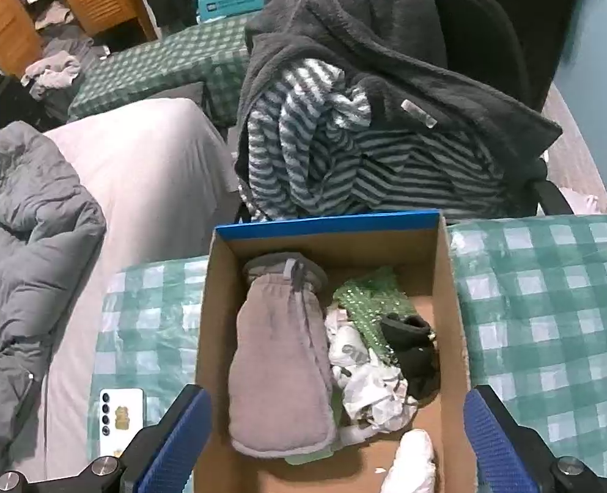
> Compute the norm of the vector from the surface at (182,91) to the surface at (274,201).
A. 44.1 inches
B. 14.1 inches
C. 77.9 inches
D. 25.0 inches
A
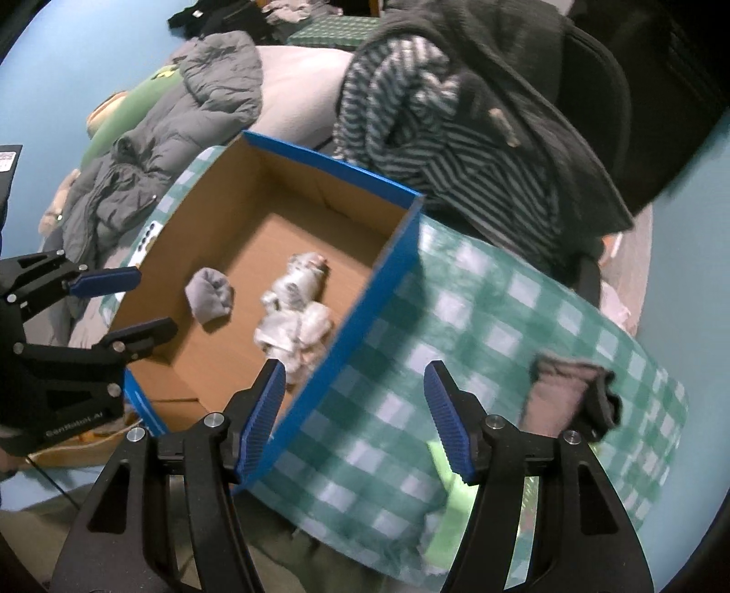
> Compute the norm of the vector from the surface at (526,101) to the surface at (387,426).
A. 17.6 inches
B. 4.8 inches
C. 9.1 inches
A
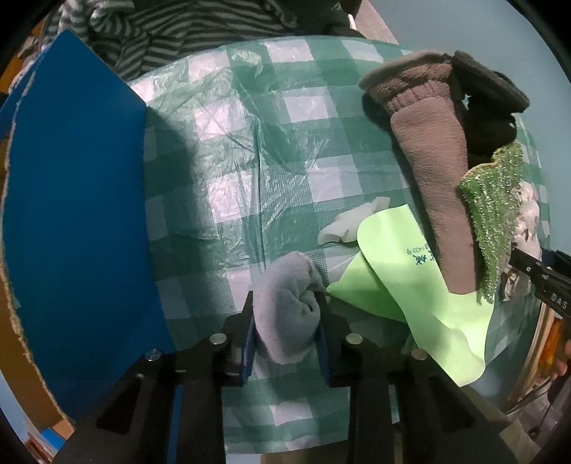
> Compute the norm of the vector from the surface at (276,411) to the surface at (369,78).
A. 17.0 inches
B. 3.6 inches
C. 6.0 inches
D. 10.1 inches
D
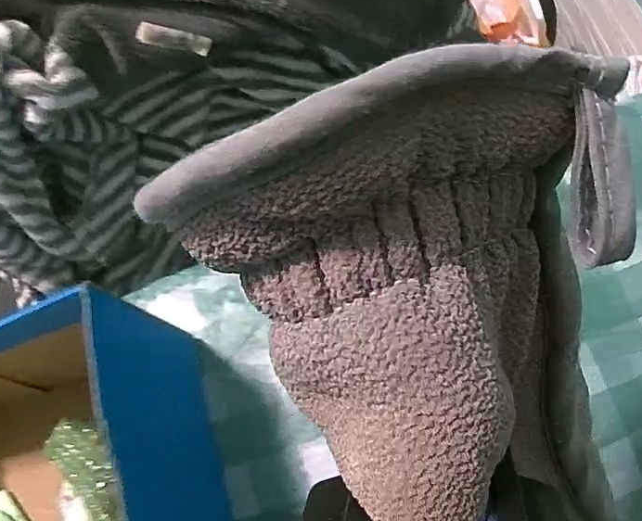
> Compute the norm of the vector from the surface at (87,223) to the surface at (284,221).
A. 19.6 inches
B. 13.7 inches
A
